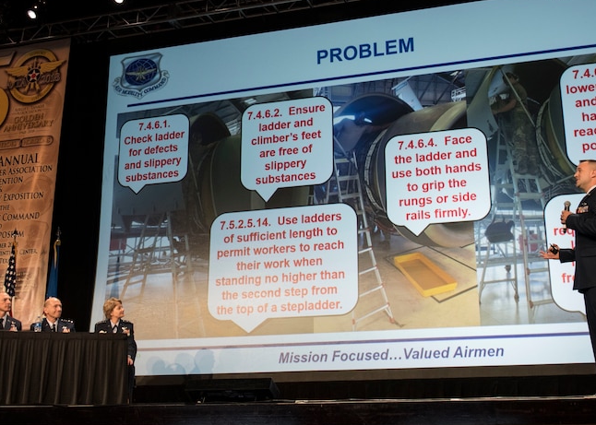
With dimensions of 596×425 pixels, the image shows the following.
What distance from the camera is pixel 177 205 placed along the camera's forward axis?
6.19 metres

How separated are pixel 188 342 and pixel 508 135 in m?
2.94

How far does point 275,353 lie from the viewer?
5617 mm

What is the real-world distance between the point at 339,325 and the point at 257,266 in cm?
81

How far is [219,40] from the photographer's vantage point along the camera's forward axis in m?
6.51

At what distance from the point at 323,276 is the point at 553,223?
67.8 inches

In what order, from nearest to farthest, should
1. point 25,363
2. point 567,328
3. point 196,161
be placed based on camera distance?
point 25,363 → point 567,328 → point 196,161

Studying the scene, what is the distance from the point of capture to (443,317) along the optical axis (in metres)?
5.34

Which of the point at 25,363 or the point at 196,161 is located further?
the point at 196,161

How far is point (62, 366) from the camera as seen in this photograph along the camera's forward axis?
3.71 metres

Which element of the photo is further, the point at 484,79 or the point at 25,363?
the point at 484,79

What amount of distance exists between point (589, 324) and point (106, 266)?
12.9 ft

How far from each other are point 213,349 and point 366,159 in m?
1.91

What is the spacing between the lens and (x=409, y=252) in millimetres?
5530

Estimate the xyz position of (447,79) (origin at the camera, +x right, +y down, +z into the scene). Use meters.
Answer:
(1.16, -1.04, 5.75)

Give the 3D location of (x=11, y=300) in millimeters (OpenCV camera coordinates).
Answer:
(-2444, 748, 6264)

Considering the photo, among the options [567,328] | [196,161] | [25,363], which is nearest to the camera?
[25,363]

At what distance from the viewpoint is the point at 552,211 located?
5.33 metres

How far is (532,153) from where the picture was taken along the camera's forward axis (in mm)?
5442

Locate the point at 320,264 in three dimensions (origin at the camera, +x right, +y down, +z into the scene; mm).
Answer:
(174, 398, 5690)

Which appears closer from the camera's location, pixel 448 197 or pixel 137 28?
pixel 448 197

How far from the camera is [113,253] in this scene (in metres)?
6.23

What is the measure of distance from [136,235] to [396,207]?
2212 mm
